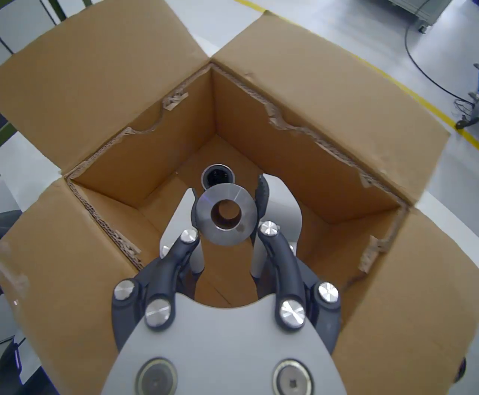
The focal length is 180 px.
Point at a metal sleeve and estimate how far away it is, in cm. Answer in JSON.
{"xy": [244, 221], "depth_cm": 9.9}
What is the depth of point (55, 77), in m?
0.167
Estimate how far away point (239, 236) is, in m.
0.100
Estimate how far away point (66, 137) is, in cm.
17.9
